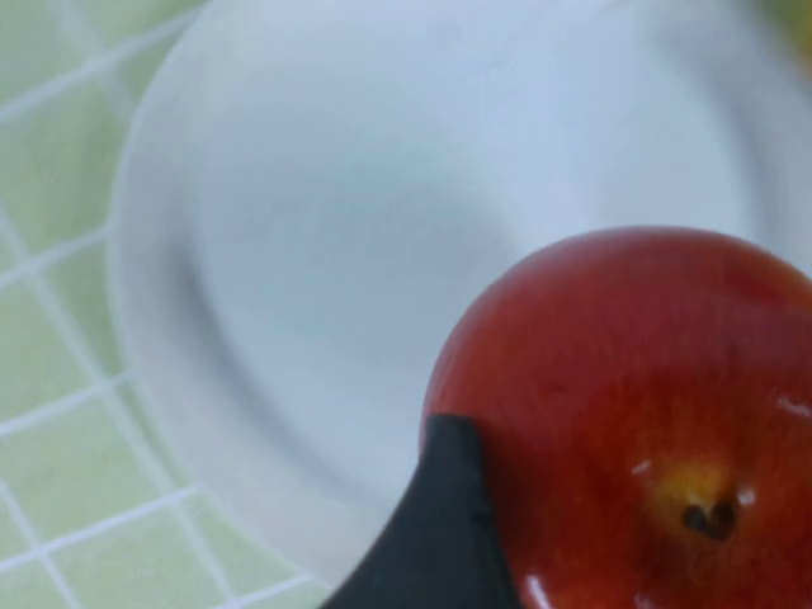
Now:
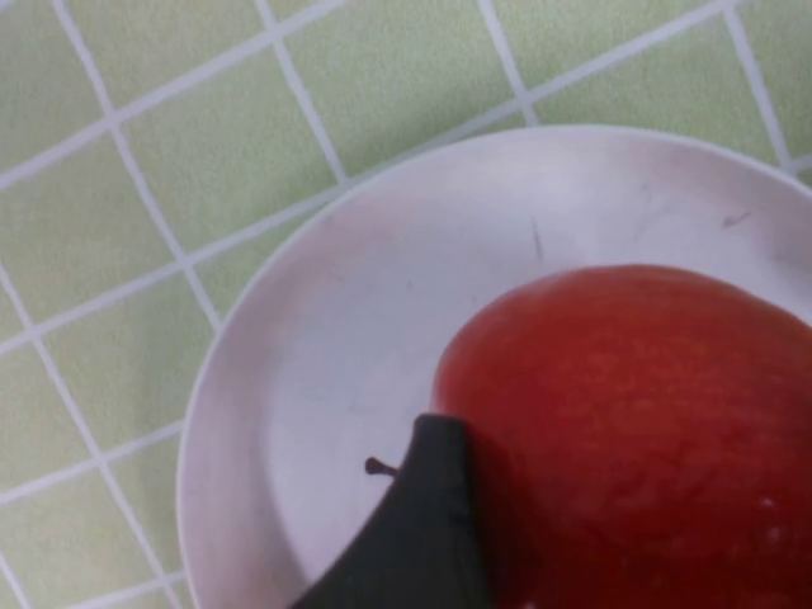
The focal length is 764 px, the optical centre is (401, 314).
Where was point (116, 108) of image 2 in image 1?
out of view
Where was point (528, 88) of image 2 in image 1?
out of view
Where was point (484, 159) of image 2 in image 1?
out of view
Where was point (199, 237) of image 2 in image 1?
[122, 27]
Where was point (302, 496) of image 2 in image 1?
[238, 292]
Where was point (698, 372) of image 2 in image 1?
moved
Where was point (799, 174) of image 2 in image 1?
out of view
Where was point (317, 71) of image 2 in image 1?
out of view
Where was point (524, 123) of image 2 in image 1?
out of view
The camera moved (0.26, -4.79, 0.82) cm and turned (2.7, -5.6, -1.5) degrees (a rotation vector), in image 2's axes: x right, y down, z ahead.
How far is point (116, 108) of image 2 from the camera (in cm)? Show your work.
In image 1: out of view, so can't triangulate
Estimated depth ≈ 20.7 cm
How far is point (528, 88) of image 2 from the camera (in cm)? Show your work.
In image 1: out of view, so can't triangulate
Estimated depth ≈ 18.7 cm
